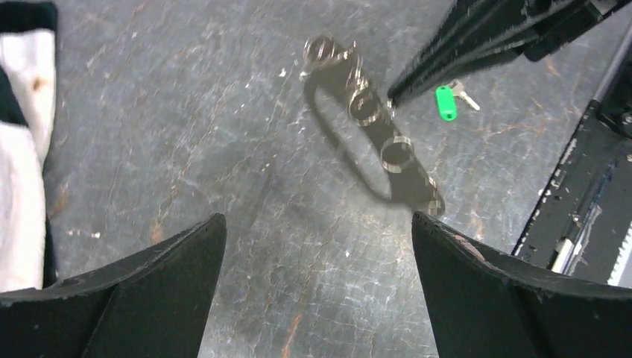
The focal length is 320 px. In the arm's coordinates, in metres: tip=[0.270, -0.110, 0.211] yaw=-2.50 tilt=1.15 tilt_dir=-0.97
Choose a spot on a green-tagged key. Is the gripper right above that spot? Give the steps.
Green-tagged key: pixel (444, 101)
Where the gripper would land: (298, 246)
Error right in the picture ≈ 0.184 m
Error up in the picture ≈ 0.183 m
Picture right, in the arm's axes = (cos(yaw), sin(yaw)) = (cos(-2.50), sin(-2.50)) = (-0.801, -0.598)
Picture up, in the arm's axes = (-sin(yaw), cos(yaw)) = (0.598, -0.801)
Move = error right × picture right + error up × picture up = 0.184 × (-0.801, -0.598) + 0.183 × (0.598, -0.801) = (-0.038, -0.257) m
Target = tip + move = (0.270, -0.110) + (-0.038, -0.257) = (0.232, -0.367) m
Distance to move = √((-0.038)² + (-0.257)²) = 0.260 m
Lined up (within 0.02 m)? 0.260 ≥ 0.02, so no
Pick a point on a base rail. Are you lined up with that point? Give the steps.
Base rail: pixel (574, 202)
Where the gripper would land: (298, 246)
Error right in the picture ≈ 0.352 m
Error up in the picture ≈ 0.057 m
Picture right, in the arm's axes = (cos(yaw), sin(yaw)) = (cos(-2.50), sin(-2.50)) = (-0.801, -0.598)
Picture up, in the arm's axes = (-sin(yaw), cos(yaw)) = (0.598, -0.801)
Move = error right × picture right + error up × picture up = 0.352 × (-0.801, -0.598) + 0.057 × (0.598, -0.801) = (-0.248, -0.256) m
Target = tip + move = (0.270, -0.110) + (-0.248, -0.256) = (0.022, -0.366) m
Distance to move = √((-0.248)² + (-0.256)²) = 0.356 m
Lined up (within 0.02 m)? 0.356 ≥ 0.02, so no
